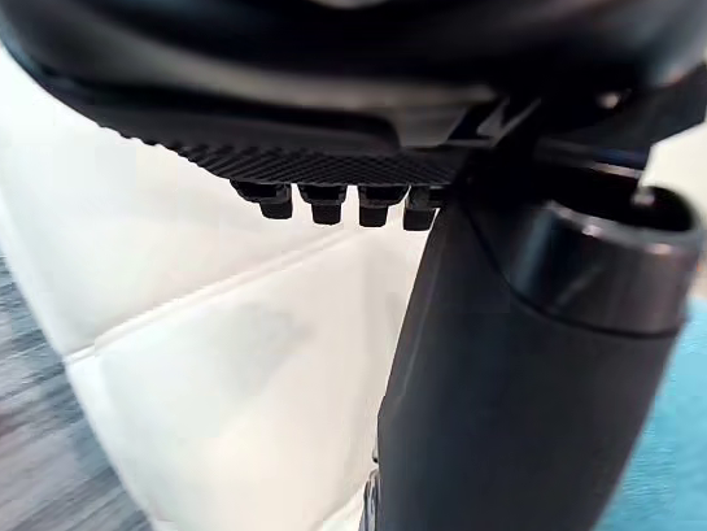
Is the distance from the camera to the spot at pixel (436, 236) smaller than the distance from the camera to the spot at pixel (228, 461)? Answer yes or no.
yes
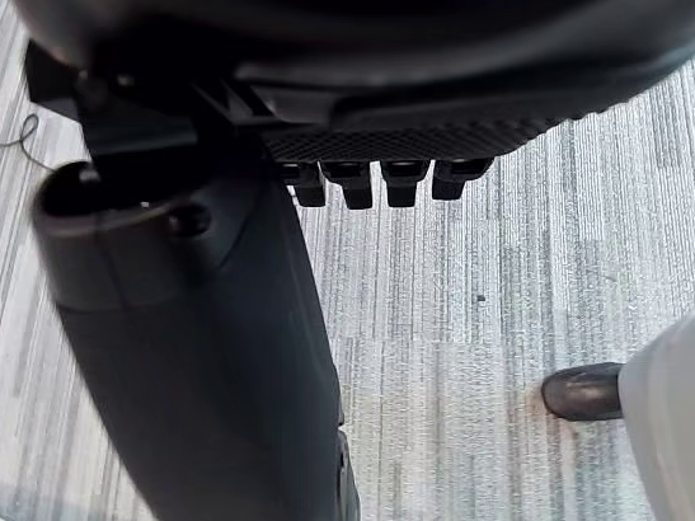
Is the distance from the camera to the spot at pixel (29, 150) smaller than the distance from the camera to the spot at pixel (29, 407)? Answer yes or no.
no
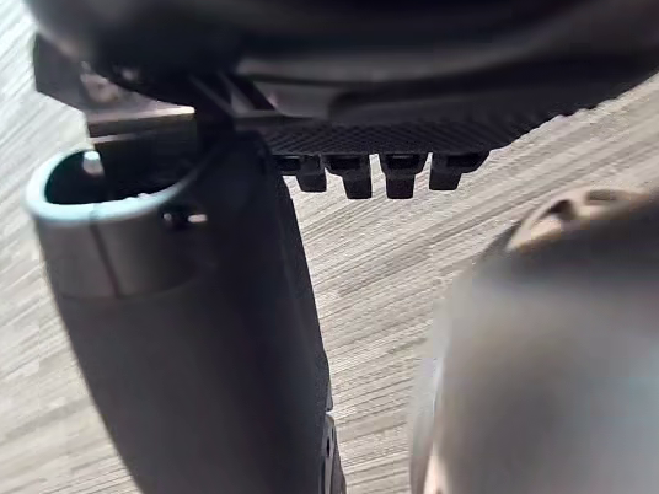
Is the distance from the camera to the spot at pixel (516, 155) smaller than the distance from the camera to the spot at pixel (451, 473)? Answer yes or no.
no
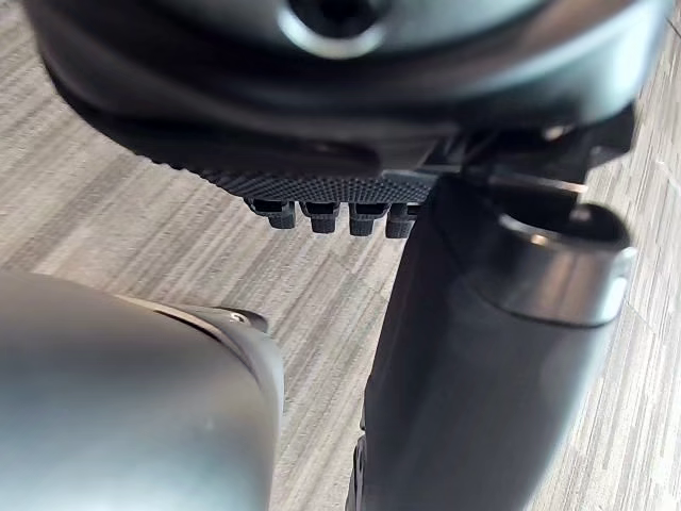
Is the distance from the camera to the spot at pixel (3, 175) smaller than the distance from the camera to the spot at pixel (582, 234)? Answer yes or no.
no
